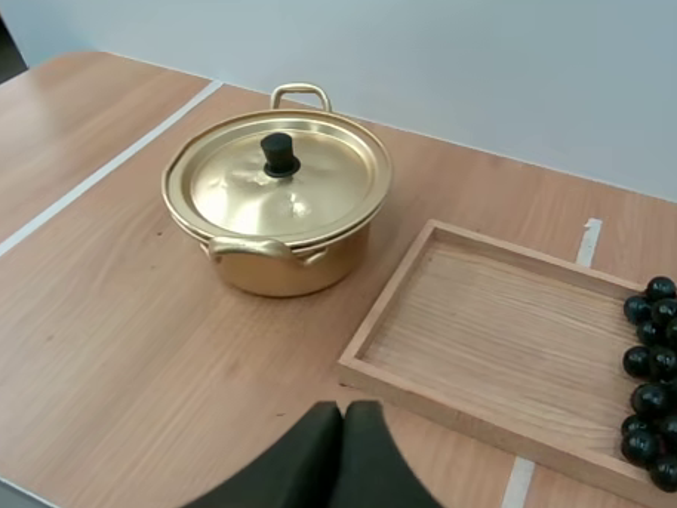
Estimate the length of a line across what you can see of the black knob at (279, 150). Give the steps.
Physical span ≈ 3.2 cm
Opposite edges: (277, 132), (283, 176)
Apparent span = √((283 − 277)² + (176 − 132)²) = 44 px
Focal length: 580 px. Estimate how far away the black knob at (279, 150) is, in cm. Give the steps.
Depth = focal length × physical span / apparent span = 580 × 3.2 / 44 = 42.2 cm
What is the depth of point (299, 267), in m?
0.397
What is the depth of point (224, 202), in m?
0.412
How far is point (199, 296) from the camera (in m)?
0.441
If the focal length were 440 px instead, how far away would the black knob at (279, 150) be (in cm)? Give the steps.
Depth = focal length × physical span / apparent span = 440 × 3.2 / 44 = 32.0 cm
